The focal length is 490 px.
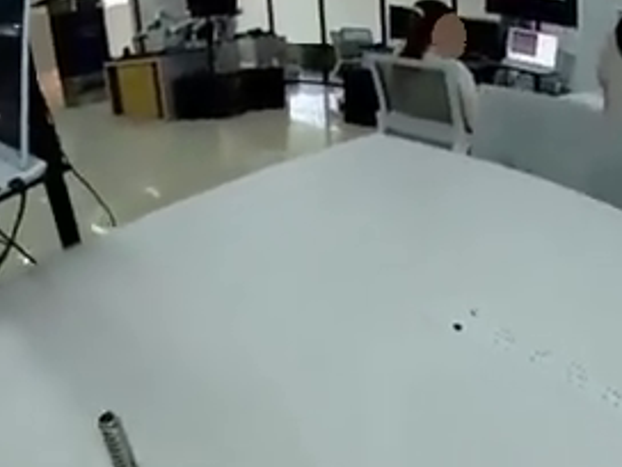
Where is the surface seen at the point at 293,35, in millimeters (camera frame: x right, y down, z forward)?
(-101, -2470, 5697)

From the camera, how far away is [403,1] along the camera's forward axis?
18.027 feet

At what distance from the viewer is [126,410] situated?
13.93 inches

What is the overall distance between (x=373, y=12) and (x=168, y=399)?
596.1 cm

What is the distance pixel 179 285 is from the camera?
0.536m

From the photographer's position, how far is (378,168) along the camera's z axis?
36.53 inches

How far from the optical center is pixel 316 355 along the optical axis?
42.6cm

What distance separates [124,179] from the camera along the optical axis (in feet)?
10.716

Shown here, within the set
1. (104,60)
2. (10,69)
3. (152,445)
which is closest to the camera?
(152,445)

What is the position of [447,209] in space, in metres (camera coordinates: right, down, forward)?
(0.216, -0.045, 0.752)

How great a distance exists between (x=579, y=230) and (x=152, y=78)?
4.816 metres

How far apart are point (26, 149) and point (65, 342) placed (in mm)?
222

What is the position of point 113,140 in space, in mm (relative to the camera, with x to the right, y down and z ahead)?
(-1855, -970, 4404)

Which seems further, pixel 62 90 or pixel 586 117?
pixel 62 90

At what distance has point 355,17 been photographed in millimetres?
5558

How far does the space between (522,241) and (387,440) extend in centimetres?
43.6

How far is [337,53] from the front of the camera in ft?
17.434

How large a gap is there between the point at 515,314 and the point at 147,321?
395mm

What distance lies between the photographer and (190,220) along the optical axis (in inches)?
27.57

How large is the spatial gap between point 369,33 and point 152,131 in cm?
278.5

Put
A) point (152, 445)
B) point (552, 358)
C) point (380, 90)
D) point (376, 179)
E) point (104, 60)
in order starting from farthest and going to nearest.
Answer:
point (104, 60) > point (380, 90) > point (376, 179) > point (552, 358) > point (152, 445)

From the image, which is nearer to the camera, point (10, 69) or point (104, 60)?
point (10, 69)

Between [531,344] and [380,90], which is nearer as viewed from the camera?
[531,344]
